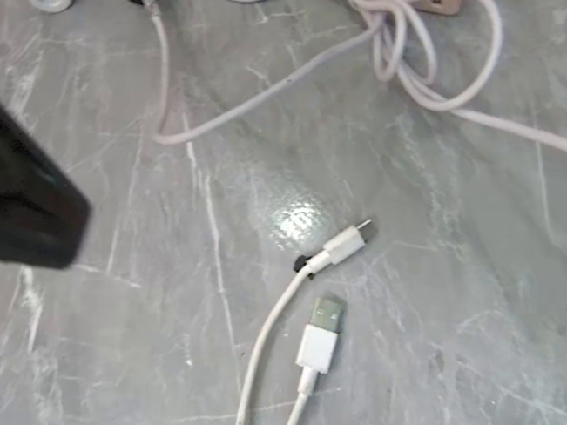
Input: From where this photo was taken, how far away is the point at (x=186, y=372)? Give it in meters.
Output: 0.269 m.
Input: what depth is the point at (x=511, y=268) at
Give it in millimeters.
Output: 242 mm.
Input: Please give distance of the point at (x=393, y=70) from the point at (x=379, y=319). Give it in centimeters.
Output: 11.2 cm.
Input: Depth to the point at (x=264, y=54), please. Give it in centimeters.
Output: 32.1 cm.
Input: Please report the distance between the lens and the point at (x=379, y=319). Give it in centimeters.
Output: 25.1 cm.
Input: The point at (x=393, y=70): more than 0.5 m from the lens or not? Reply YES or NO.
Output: NO.
